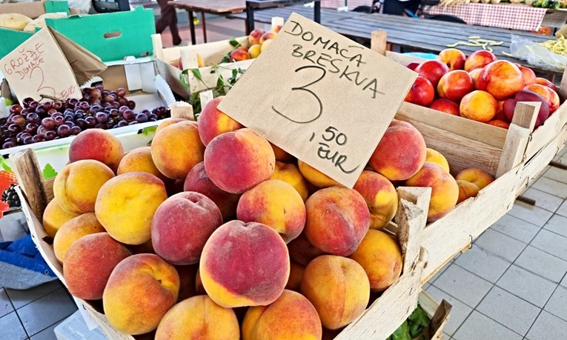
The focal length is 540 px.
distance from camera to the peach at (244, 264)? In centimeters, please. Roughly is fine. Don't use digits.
Forty-seven centimetres
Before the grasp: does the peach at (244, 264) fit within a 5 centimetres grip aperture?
No
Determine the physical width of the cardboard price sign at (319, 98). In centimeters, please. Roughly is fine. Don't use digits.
Seventeen centimetres
